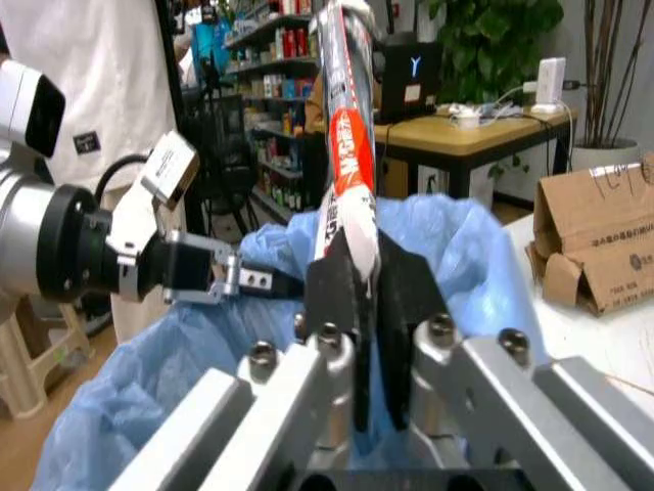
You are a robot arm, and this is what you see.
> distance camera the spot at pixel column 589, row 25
Approx. 185.7cm.
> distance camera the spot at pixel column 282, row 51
Approx. 269.6cm.
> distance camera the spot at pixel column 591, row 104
Approx. 198.7cm.
